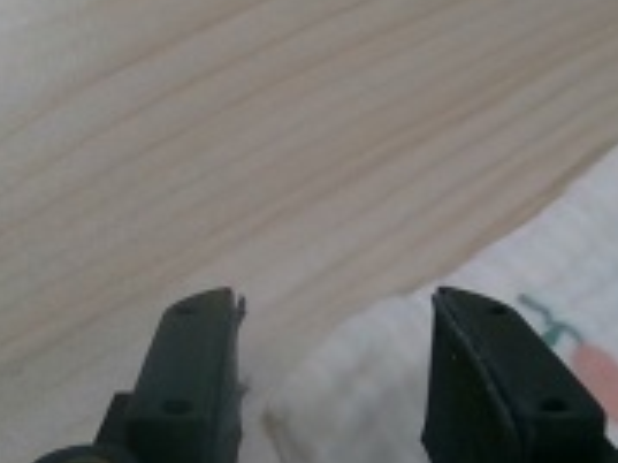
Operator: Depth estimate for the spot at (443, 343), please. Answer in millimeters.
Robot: 90mm.
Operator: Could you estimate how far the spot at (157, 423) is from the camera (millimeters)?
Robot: 71mm.
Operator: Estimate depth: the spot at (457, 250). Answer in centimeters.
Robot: 15.2cm.
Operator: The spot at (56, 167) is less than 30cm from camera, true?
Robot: Yes.
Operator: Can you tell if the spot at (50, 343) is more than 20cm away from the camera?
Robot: No.
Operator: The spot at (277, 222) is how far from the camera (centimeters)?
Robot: 14.5cm.
